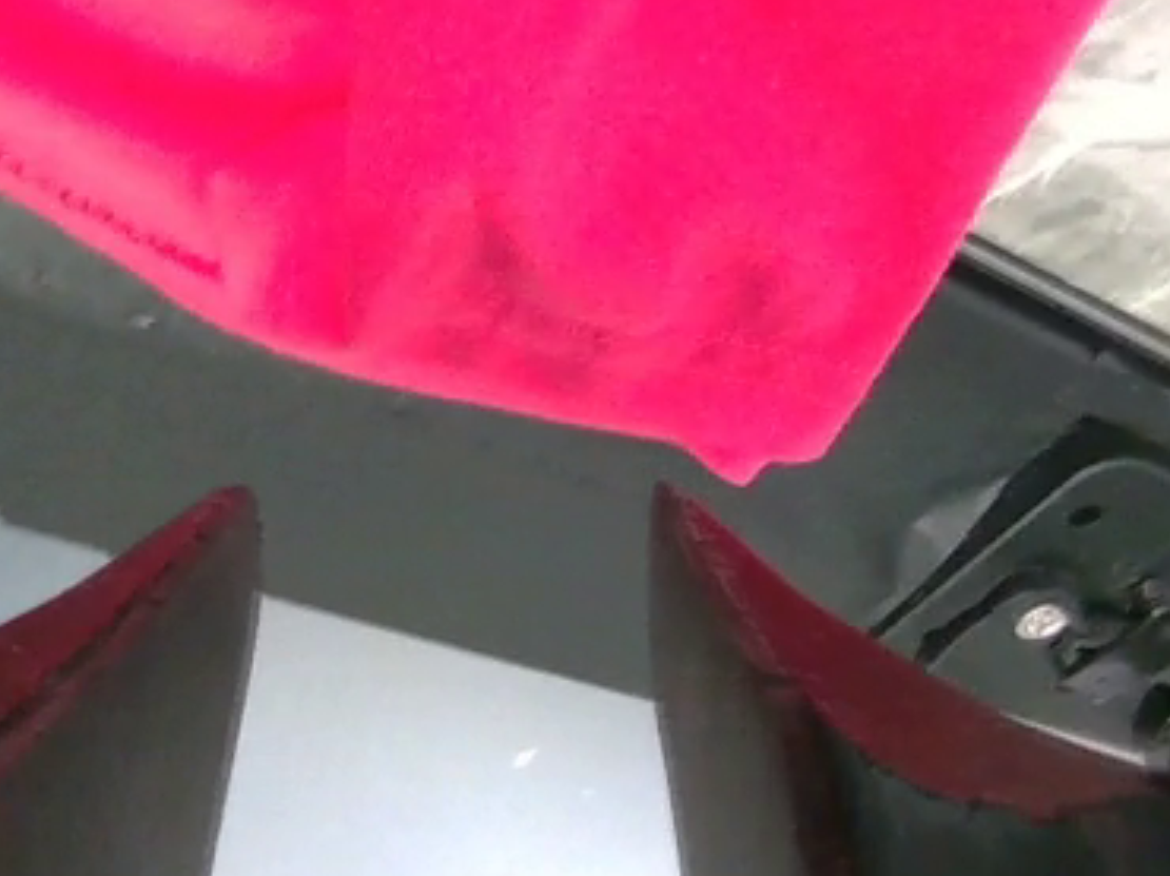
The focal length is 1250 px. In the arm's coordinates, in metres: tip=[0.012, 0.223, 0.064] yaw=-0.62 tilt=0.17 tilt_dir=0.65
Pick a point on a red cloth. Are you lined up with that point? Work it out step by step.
Red cloth: at (542, 11)
Where the gripper would land: (444, 349)
Gap right in the picture ≈ 0.012 m
Gap up in the picture ≈ 0.049 m
Picture right, in the arm's axes = (cos(yaw), sin(yaw)) = (cos(-0.62), sin(-0.62)) = (0.814, -0.581)
Picture up, in the arm's axes = (-sin(yaw), cos(yaw)) = (0.581, 0.814)
Move = gap right * picture right + gap up * picture up = 0.012 * (0.814, -0.581) + 0.049 * (0.581, 0.814) = (0.038, 0.033) m
New position = tip + move = (0.012, 0.223) + (0.038, 0.033) = (0.050, 0.256) m
Distance to move = sqrt(0.038^2 + 0.033^2) = 0.050 m
Lined up (within 0.02 m)? 0.050 >= 0.02, so no
